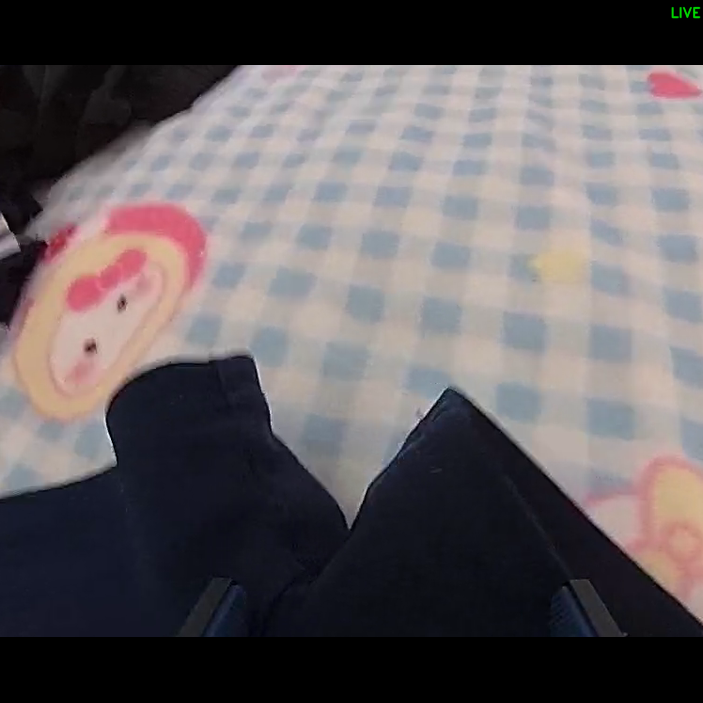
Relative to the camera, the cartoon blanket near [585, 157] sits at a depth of ten inches.
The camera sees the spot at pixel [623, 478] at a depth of six inches.
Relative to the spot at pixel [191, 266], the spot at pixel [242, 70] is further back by six inches.
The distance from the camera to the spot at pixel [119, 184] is twelve inches.
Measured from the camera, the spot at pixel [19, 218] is twelve inches away.
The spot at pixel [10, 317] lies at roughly ten inches from the camera.
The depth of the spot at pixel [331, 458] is seven inches.
